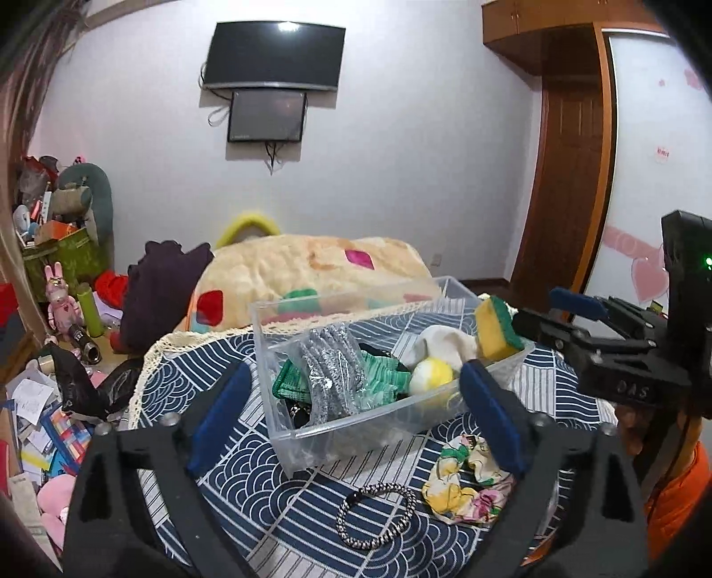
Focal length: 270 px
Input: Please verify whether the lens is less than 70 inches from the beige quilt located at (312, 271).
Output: Yes.
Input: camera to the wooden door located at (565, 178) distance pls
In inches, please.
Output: 60.7 inches.
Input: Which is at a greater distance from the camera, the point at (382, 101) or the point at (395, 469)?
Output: The point at (382, 101).
